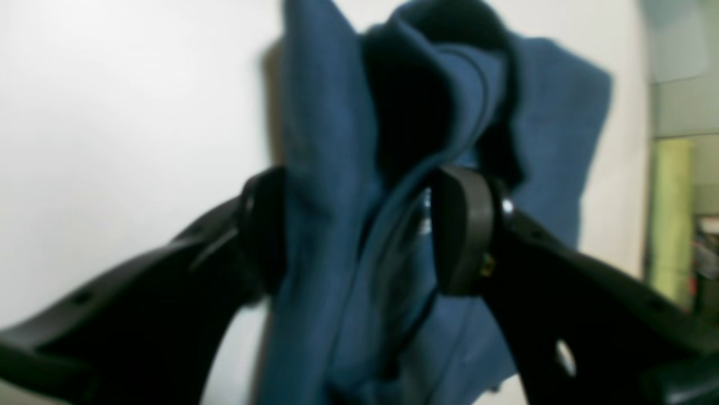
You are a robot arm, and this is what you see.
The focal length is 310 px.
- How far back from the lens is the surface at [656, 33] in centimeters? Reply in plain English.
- That's 47.3cm.
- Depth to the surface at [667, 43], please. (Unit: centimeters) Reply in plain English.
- I'd estimate 47.4cm.
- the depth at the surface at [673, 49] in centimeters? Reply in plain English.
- Roughly 47.3cm.
